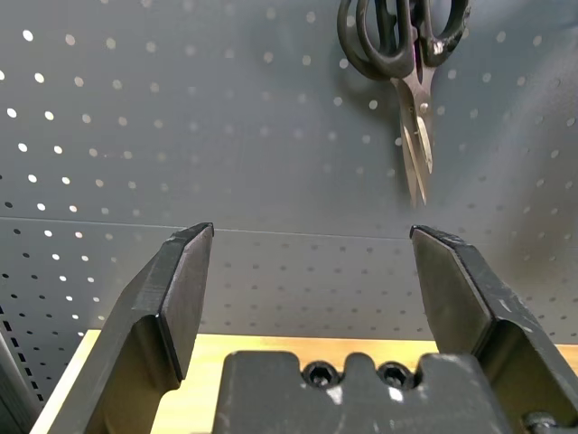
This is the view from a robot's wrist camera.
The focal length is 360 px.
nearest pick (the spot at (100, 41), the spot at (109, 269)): The spot at (100, 41)
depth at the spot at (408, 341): 14.5 inches
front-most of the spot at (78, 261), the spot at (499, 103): The spot at (499, 103)
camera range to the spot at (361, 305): 13.4 inches
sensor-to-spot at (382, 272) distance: 12.6 inches
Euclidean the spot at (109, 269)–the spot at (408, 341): 11.7 inches
